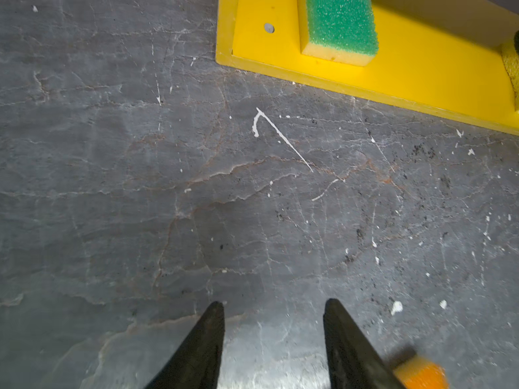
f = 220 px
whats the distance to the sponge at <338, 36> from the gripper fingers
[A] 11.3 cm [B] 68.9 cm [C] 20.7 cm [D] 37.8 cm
C

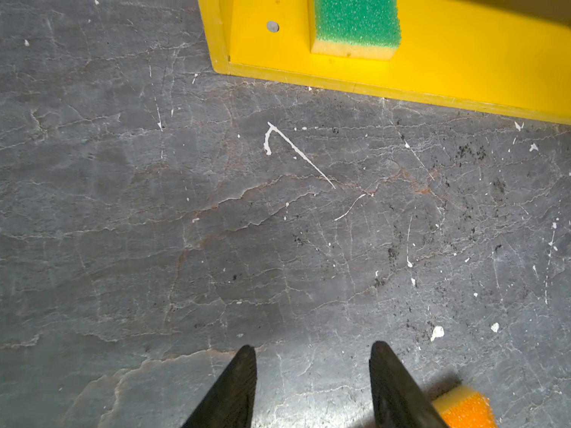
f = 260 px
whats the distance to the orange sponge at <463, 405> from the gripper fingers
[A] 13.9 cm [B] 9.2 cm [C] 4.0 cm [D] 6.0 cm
A

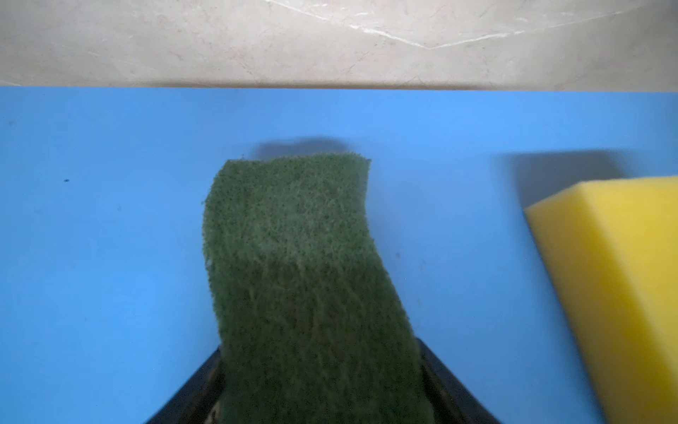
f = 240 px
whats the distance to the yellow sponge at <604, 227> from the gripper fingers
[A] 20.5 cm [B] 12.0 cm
B

